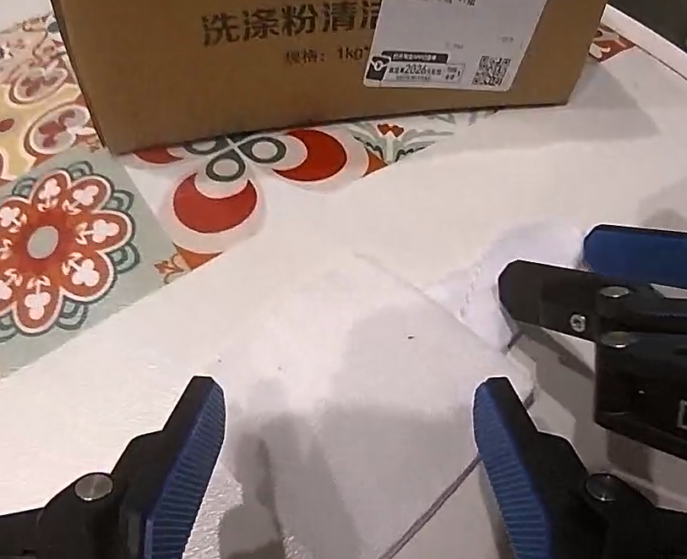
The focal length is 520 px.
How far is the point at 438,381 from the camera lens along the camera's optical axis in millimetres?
158

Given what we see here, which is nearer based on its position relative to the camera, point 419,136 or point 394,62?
point 394,62

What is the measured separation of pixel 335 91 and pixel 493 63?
0.07m

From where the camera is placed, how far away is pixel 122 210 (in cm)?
19.3

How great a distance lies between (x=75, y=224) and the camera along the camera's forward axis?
18.7 centimetres

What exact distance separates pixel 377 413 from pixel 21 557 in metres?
0.11

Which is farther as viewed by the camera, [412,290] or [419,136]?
[419,136]

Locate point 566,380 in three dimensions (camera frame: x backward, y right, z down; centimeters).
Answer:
(-15.9, 7.3, 3.4)

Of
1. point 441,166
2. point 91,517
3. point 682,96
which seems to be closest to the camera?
point 91,517

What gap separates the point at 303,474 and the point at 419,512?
3.4cm

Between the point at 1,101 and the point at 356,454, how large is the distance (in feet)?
0.88

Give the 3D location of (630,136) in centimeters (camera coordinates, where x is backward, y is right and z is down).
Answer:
(-23.7, 15.2, -7.4)

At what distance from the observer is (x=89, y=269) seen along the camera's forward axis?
0.18 m

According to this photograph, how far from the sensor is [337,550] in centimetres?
12.8

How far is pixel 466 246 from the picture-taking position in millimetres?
190

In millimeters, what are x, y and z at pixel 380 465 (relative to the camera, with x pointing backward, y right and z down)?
(-142, 11, 53)

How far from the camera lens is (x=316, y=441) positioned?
0.15 metres

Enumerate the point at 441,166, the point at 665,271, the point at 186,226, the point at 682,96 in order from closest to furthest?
the point at 665,271
the point at 186,226
the point at 441,166
the point at 682,96

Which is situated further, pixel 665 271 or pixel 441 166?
pixel 441 166

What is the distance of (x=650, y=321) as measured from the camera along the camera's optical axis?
0.10 meters

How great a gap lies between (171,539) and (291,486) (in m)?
0.06

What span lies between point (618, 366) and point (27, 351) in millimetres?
175

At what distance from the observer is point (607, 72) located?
274mm
